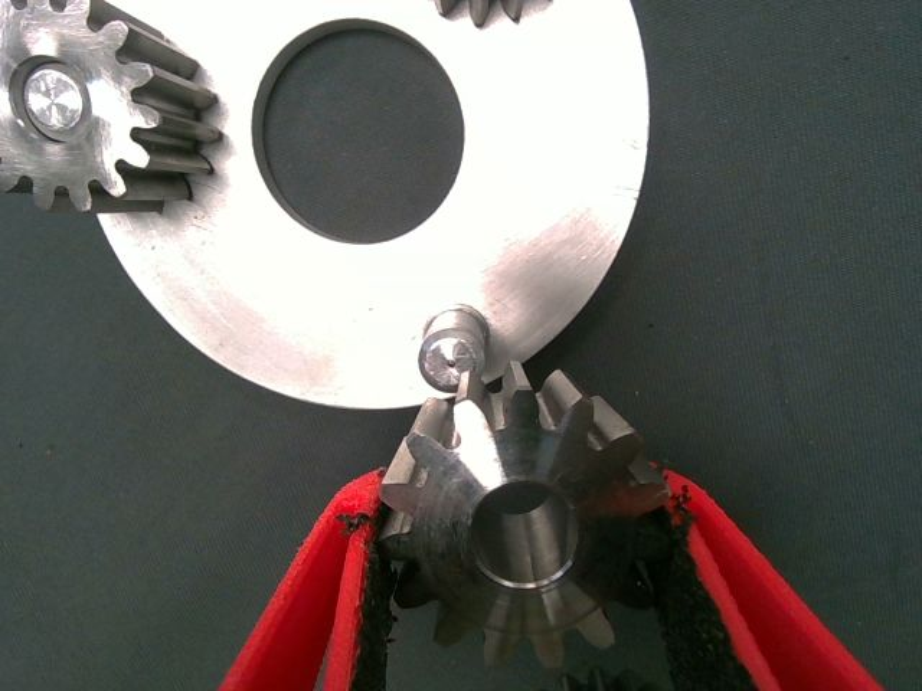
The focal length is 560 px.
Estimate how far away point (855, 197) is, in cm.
14.1
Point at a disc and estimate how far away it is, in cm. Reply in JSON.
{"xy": [576, 216], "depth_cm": 13.5}
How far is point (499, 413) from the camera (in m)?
0.08
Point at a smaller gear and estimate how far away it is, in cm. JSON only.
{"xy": [526, 540], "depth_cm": 8.0}
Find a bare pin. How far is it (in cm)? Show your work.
Location: (450, 350)
Edges: (422, 343), (484, 356)
Apparent size = √((484 − 422)² + (356 − 343)²) = 63 px
True size ≈ 1.3 cm
Distance = focal length × true size / apparent size = 560 × 1.3 / 63 = 11.6 cm
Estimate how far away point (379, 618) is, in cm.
7.3
